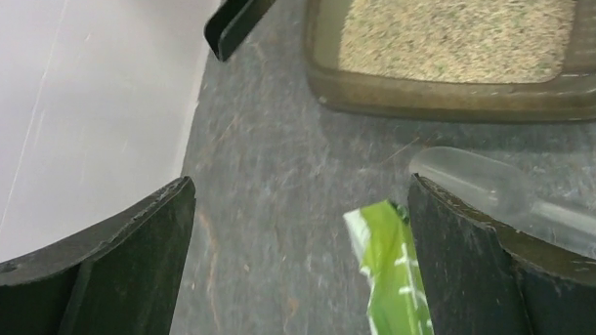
Starting from the centre of the picture, which direction leads away from the pale translucent scoop near x=488, y=183, right or left?
left

Would a rule saying the gripper must be to the right of the pale translucent scoop near x=488, y=183, in the camera's view, be satisfied?
no

